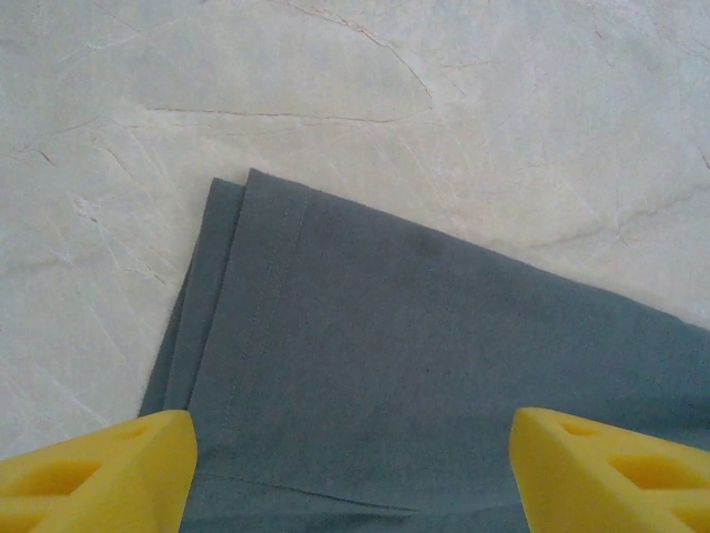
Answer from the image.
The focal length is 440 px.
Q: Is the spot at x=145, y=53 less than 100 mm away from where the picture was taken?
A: Nope
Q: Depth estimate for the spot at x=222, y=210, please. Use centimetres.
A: 16.8 cm
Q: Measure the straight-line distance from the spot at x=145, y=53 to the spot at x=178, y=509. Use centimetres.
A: 15.8 cm
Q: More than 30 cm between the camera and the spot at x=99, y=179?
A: Nope
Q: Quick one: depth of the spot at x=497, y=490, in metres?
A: 0.203 m
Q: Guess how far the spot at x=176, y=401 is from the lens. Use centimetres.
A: 16.7 cm
